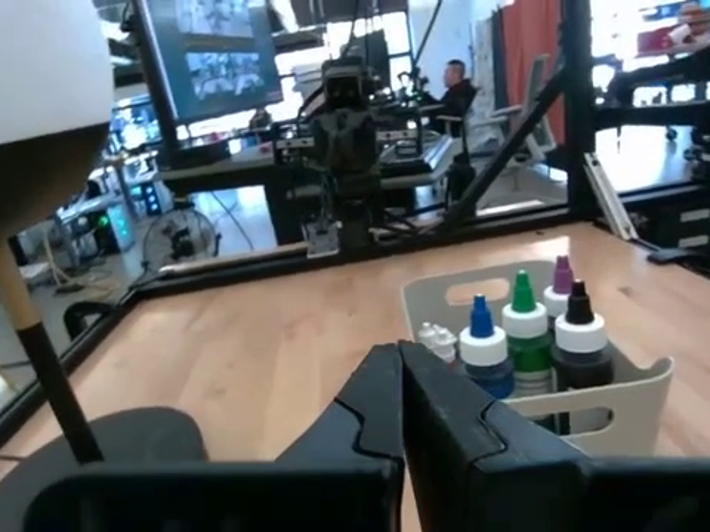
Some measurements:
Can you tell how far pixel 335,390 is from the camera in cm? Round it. Approximately 44 centimeters
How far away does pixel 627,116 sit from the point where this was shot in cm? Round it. Approximately 77 centimeters
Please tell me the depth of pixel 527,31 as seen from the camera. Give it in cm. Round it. Approximately 291 centimeters
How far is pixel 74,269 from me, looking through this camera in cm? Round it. Approximately 443 centimeters
